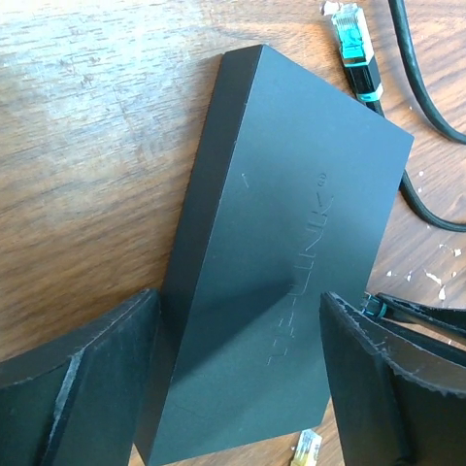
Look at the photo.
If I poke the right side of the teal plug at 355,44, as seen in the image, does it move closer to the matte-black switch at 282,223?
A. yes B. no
A. yes
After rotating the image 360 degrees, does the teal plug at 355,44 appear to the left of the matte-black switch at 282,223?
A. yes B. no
B. no
